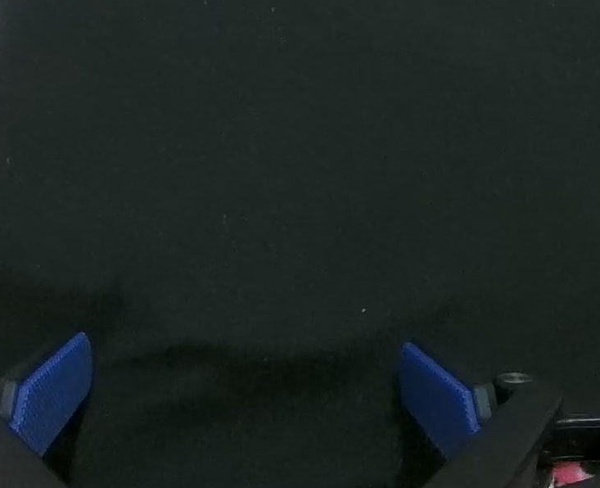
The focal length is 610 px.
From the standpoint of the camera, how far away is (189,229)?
174 mm

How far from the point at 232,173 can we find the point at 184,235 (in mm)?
26

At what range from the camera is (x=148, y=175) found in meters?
0.182

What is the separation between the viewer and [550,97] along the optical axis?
222 millimetres

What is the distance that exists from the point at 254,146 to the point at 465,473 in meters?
0.137

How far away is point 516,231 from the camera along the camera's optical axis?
186mm

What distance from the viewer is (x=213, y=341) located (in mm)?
158

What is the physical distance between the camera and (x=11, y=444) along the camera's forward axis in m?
0.075

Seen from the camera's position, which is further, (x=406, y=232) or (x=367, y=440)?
(x=406, y=232)

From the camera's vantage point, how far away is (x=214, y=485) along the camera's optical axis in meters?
0.139

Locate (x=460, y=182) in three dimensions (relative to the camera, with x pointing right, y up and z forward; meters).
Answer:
(0.052, 0.020, 0.194)

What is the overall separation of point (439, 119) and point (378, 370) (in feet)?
0.312

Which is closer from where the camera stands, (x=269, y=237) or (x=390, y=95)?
(x=269, y=237)

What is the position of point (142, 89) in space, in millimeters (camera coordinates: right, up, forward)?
(-53, 53, 201)

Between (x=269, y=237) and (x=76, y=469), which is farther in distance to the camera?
(x=269, y=237)

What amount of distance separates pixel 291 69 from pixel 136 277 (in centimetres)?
9.7

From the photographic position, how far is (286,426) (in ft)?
0.489
